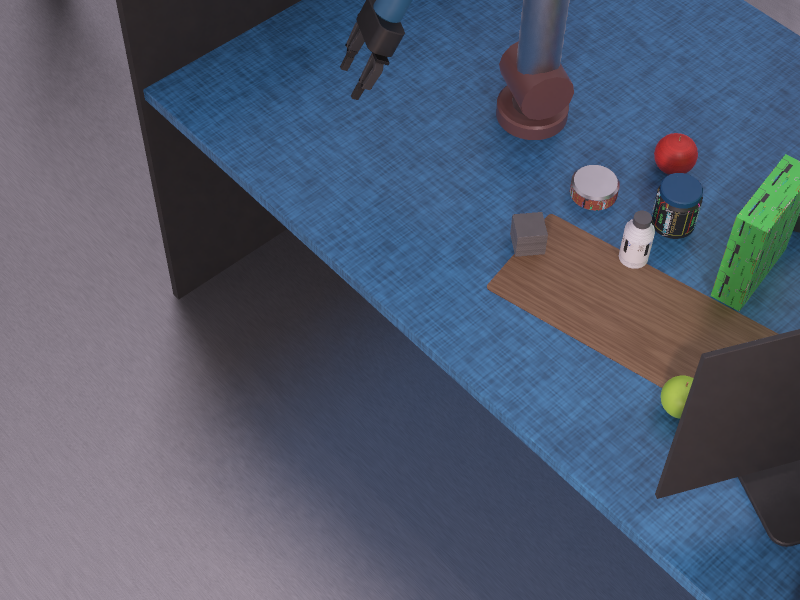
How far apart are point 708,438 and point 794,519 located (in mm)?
295

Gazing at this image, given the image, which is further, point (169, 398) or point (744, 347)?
point (169, 398)

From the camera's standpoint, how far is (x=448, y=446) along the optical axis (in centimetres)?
284.0

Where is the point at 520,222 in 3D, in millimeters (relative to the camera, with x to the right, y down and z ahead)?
(205, -132, 2296)

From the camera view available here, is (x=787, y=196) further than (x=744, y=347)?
Yes

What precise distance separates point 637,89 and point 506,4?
13.29 inches

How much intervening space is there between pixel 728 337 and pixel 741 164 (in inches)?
15.63

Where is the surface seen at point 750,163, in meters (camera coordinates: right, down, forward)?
(0.637, -0.248, 2.460)

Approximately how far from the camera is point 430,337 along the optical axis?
2.214m

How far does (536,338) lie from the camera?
221.6cm

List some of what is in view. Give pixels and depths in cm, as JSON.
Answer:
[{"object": "can", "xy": [594, 187], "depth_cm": 237.2}, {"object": "jar", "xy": [677, 205], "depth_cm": 227.9}]

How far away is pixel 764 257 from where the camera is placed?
218.7cm

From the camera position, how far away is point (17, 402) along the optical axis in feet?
9.485

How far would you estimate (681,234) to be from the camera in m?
2.333

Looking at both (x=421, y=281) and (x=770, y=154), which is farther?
(x=770, y=154)

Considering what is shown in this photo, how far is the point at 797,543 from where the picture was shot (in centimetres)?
199.0

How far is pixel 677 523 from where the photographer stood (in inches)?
79.30

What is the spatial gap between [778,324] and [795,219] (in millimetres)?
179
